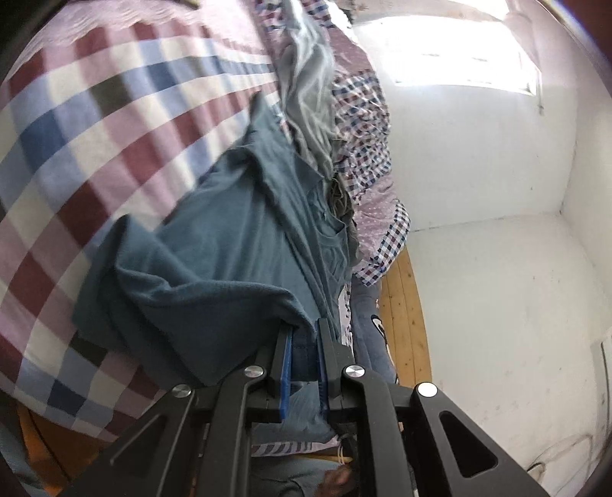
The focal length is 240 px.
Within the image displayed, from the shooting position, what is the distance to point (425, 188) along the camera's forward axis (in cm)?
146.6

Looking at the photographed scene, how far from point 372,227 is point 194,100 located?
0.979 metres

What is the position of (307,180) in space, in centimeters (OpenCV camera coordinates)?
(1.4, -17.5, 46.6)

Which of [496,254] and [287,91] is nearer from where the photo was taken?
[287,91]

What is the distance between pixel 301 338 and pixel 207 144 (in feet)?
0.543

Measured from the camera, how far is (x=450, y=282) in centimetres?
137.1

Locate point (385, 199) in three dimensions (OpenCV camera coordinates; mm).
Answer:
(423, -327, 1091)

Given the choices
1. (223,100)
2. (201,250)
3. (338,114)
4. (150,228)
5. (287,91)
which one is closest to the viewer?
(150,228)

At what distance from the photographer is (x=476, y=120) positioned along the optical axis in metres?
0.976

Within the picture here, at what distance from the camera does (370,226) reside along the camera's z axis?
1.026m

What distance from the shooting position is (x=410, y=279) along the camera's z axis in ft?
4.717

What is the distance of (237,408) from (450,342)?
146.2 centimetres

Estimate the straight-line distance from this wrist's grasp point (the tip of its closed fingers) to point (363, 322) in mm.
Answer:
987

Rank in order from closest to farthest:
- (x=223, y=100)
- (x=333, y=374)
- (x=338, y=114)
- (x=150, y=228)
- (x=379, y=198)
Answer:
(x=333, y=374) < (x=150, y=228) < (x=223, y=100) < (x=338, y=114) < (x=379, y=198)

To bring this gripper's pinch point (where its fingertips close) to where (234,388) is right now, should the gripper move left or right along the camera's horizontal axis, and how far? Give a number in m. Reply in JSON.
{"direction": "left", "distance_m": 0.022}

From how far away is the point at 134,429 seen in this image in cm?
4.5

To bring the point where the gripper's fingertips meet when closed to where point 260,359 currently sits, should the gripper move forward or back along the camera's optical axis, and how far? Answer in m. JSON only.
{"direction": "back", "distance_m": 0.044}

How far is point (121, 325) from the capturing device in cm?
9.3

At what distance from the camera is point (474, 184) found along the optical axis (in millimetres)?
1331

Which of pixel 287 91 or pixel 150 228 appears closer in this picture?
pixel 150 228

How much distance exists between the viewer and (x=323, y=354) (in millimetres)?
91

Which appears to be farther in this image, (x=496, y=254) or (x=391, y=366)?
(x=496, y=254)

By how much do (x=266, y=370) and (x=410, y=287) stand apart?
1.513m

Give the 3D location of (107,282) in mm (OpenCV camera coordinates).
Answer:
(-96, 9, 88)

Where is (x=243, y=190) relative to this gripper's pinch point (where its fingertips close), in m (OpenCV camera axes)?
(-0.050, -0.101, 0.067)

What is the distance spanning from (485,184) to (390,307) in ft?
4.012
